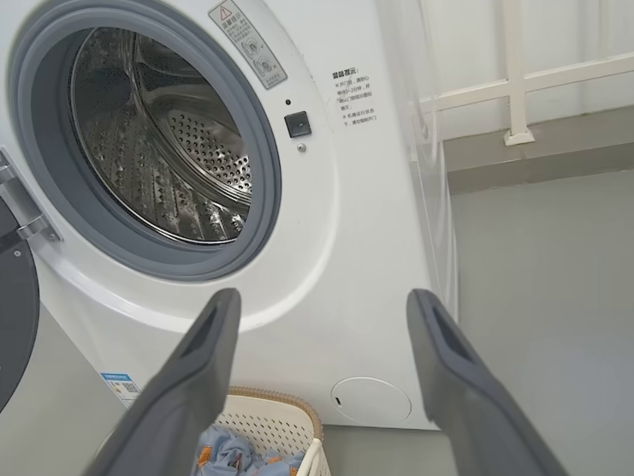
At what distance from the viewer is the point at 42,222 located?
20.41 inches

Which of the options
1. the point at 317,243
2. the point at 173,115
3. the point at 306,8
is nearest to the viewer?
the point at 306,8

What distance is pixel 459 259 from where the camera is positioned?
2.921ft

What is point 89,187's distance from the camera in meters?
0.531

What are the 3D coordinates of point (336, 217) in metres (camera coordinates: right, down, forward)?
(0.018, -0.019, 0.403)

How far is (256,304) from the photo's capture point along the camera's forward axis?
1.706 feet

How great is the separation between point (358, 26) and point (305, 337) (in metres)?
0.344

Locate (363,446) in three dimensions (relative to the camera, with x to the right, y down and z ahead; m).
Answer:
(0.062, 0.287, 0.579)

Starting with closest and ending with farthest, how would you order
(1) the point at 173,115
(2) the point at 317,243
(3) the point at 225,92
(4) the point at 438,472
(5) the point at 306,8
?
(5) the point at 306,8
(3) the point at 225,92
(2) the point at 317,243
(4) the point at 438,472
(1) the point at 173,115

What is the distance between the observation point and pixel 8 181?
486 mm

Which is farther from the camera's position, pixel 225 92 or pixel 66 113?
pixel 66 113

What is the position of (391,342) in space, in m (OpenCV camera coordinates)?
(0.082, 0.118, 0.473)

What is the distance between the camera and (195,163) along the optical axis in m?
0.737

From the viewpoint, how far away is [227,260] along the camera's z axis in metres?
0.496

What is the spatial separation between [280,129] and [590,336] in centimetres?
56.5

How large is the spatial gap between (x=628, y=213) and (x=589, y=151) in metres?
0.215

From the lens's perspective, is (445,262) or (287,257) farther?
(445,262)

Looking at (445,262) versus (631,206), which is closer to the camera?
(445,262)

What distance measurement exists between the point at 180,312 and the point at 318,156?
308 mm

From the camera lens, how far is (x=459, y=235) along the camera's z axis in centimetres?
96.7

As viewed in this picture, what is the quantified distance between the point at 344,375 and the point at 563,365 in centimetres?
32.8

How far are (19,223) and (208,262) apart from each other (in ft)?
0.796

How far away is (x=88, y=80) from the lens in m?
0.540
